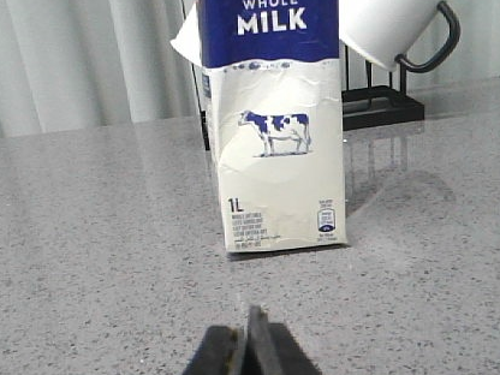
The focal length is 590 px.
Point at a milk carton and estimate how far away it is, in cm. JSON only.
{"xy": [267, 16], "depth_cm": 30.6}
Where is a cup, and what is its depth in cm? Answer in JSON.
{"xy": [390, 1], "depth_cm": 52.9}
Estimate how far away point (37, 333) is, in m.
0.307
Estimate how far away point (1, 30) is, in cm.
71.4
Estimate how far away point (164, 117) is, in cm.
77.0
